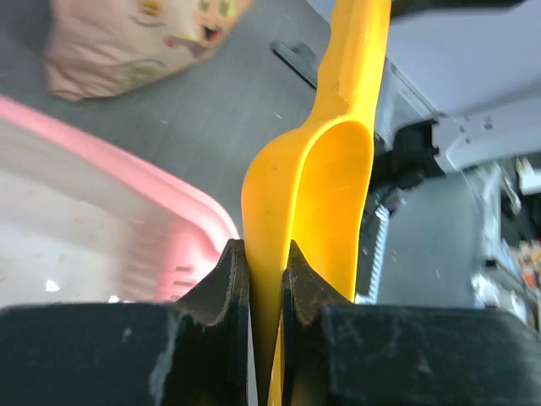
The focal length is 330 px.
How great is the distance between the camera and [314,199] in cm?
16.0

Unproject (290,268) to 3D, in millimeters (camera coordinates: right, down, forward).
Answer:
(6, 20, 104)

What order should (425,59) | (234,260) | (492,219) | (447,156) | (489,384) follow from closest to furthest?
(489,384) → (234,260) → (447,156) → (425,59) → (492,219)

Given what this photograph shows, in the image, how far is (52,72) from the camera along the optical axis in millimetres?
319

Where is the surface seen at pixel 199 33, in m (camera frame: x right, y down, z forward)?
(-0.069, -0.165, 0.318)

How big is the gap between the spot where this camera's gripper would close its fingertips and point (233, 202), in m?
0.281

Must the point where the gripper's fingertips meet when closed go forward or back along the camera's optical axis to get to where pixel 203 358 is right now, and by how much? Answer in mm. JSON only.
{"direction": "back", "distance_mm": 109}

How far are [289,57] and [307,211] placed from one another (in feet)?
1.467

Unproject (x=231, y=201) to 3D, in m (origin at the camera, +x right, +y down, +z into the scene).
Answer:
(-0.051, -0.004, 0.425)

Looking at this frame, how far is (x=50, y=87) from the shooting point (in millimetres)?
323

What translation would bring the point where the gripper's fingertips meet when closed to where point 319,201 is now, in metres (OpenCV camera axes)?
(0.026, -0.020, 0.010)

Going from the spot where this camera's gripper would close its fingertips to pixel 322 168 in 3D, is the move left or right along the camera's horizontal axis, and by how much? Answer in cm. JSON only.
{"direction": "right", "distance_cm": 2.7}

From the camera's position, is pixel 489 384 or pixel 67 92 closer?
pixel 489 384

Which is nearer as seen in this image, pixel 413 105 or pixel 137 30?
pixel 137 30

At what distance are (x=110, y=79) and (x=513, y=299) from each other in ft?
3.323

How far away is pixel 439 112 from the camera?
80.2 cm

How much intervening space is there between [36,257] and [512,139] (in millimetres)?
523

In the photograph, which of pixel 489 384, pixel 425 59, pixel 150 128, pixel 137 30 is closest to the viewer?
pixel 489 384

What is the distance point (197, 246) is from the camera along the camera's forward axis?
0.289 meters

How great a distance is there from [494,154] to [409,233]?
26.3 centimetres

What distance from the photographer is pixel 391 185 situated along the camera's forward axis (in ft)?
1.723

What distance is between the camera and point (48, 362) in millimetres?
30

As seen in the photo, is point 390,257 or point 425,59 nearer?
point 390,257

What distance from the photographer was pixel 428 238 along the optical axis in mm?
683

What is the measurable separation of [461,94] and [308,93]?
1.412ft

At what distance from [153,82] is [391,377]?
425 millimetres

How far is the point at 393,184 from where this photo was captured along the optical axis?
1.707ft
